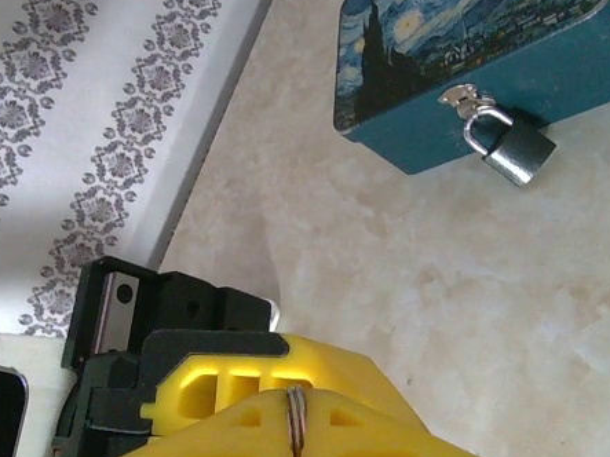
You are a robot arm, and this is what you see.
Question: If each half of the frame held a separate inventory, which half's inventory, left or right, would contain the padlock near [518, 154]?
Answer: right

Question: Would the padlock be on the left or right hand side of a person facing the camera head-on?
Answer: left

